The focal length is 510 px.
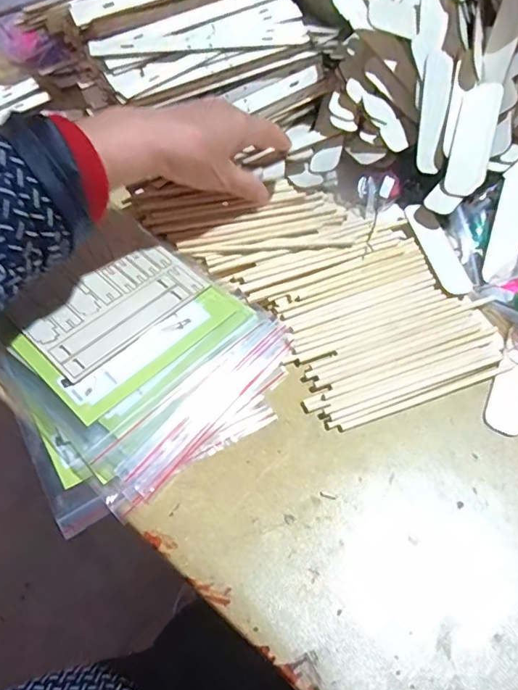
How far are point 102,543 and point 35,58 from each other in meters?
0.803

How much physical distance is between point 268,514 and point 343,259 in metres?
0.221

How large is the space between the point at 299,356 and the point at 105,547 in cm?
75.2

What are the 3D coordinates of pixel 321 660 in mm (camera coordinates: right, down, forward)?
(35, 177, 285)

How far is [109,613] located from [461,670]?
0.776 metres

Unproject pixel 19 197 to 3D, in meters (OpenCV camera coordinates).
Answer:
(-0.137, -0.084, 0.290)

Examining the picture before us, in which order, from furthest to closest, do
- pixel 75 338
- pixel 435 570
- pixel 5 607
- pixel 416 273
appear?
pixel 5 607
pixel 416 273
pixel 75 338
pixel 435 570

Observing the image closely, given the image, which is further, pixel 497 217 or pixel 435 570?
pixel 497 217

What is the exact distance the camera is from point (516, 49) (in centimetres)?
46.6

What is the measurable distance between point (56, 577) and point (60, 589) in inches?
0.95

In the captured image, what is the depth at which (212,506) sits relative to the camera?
0.331m

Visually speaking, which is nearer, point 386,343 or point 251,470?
point 251,470

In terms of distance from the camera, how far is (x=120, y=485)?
33.1cm

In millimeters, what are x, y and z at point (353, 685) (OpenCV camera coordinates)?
(52, 187, 279)

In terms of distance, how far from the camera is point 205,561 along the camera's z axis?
31.1 centimetres

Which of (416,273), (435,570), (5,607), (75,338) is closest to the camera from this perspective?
(435,570)

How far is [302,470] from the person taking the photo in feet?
1.138

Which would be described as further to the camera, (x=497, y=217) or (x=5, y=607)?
(x=5, y=607)

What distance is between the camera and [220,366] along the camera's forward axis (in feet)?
1.197

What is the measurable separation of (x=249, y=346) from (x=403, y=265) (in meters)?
0.163

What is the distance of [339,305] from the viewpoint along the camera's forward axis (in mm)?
416

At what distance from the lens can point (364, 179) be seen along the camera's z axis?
47.9cm

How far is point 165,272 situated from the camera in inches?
16.06
